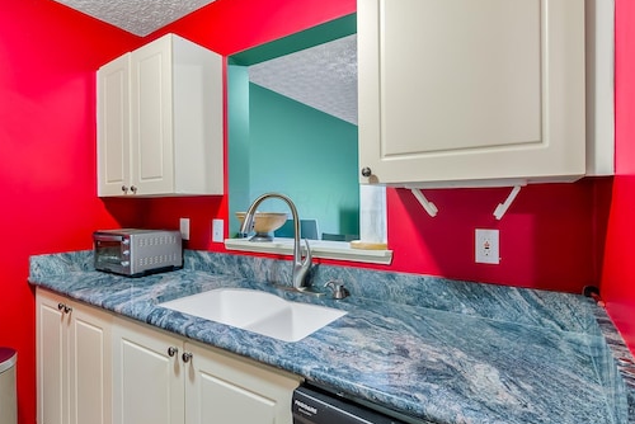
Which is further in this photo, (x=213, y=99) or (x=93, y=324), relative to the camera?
(x=213, y=99)

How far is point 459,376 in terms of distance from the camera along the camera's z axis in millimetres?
795

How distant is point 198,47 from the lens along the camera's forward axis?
177cm

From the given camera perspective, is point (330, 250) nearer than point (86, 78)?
Yes

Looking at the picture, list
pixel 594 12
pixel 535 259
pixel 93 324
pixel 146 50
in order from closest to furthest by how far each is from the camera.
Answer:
pixel 594 12 → pixel 535 259 → pixel 93 324 → pixel 146 50

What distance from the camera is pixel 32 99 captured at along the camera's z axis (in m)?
1.78

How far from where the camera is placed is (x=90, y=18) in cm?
199

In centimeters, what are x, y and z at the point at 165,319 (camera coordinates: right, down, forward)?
(-52, 36, 115)

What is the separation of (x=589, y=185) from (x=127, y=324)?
166 cm

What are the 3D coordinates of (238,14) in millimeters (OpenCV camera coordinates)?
(-435, -1075, 1809)

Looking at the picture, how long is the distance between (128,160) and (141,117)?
10.3 inches

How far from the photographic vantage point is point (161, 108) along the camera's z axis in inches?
66.8

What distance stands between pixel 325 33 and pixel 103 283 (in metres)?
1.62

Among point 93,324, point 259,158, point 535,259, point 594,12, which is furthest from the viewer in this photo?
point 259,158

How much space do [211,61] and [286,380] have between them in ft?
5.41

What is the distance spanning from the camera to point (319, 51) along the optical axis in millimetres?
2226

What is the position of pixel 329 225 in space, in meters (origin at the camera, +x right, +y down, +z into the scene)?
(0.11, 0.12, 3.24)

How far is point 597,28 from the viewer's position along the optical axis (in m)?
0.78

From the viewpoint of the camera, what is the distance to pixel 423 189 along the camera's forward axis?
1.33 meters

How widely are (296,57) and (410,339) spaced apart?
1991 mm

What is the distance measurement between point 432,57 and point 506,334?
83 centimetres

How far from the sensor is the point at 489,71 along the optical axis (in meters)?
0.87
